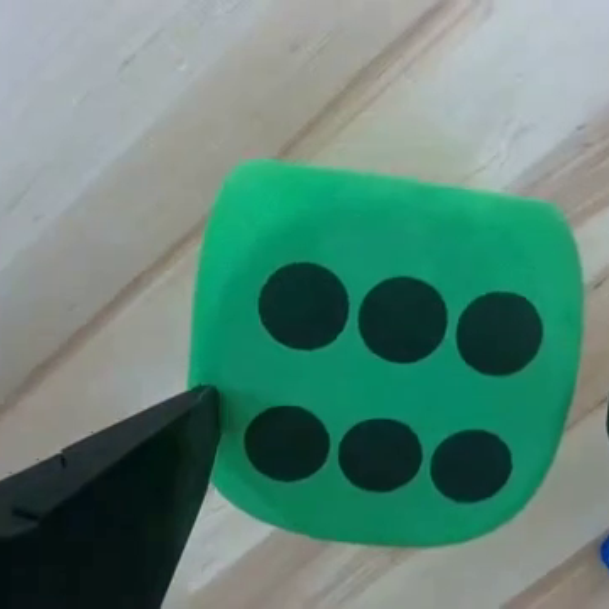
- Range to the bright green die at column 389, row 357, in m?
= 0.103
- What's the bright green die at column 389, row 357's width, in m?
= 0.074
